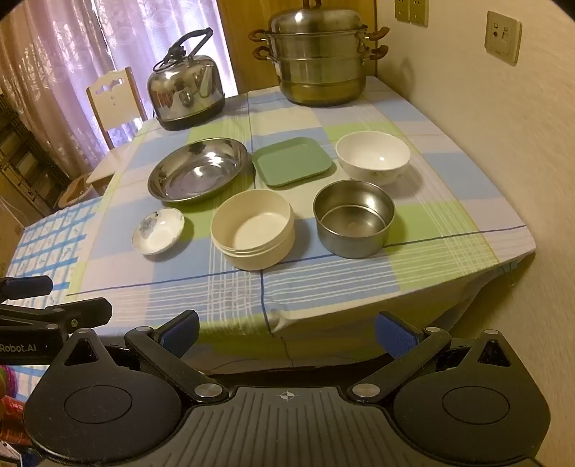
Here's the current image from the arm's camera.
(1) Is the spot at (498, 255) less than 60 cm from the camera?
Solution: yes
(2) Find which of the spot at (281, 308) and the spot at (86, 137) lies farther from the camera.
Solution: the spot at (86, 137)
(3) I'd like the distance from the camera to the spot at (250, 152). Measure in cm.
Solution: 55.5 cm
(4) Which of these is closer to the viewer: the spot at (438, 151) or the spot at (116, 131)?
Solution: the spot at (438, 151)
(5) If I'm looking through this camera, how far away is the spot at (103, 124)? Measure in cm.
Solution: 138.9 cm
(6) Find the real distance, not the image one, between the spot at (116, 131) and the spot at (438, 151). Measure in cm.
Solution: 197.4 cm
